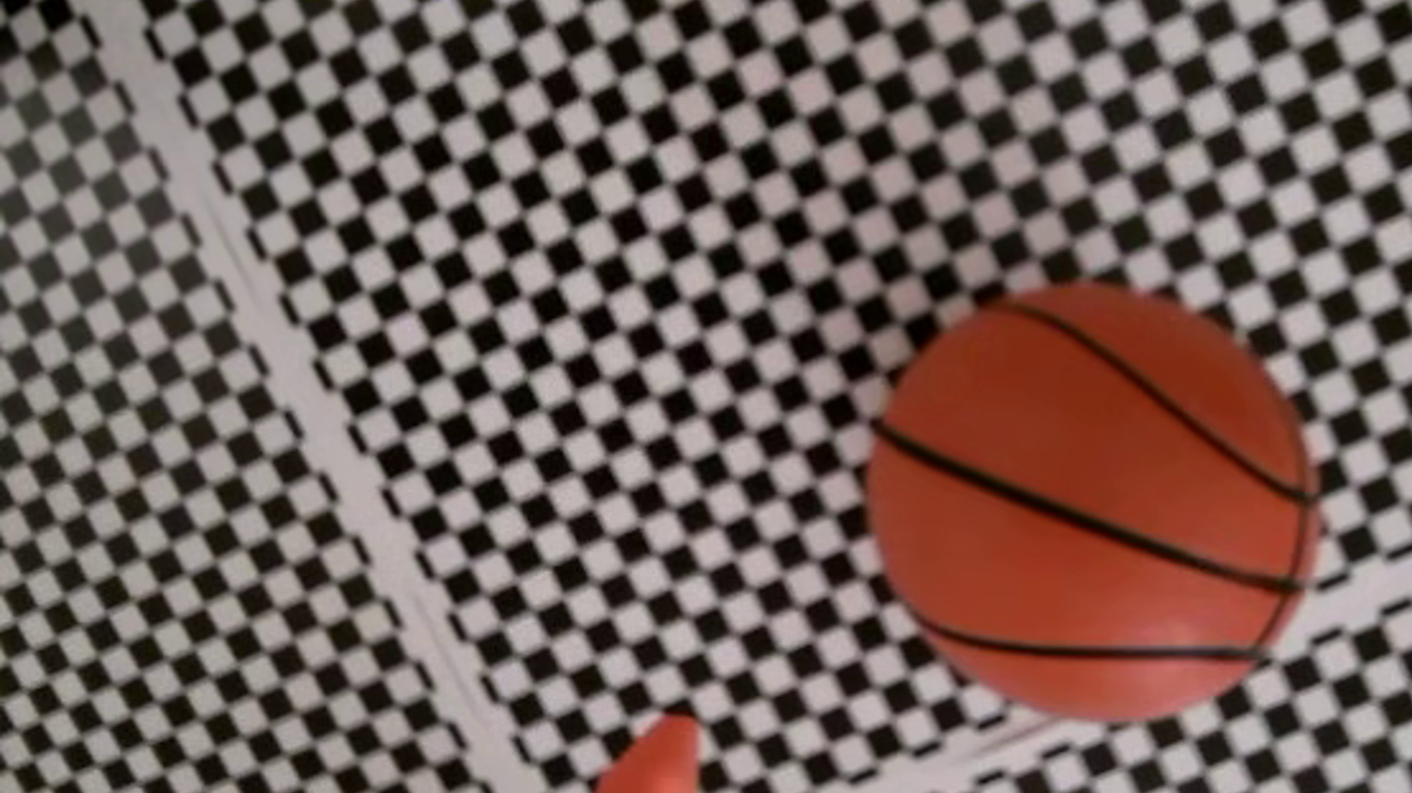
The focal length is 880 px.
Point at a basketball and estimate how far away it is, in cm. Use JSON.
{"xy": [1089, 480], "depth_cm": 10.7}
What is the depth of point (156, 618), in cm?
17.8
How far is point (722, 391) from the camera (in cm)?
17.0
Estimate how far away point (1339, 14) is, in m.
0.157
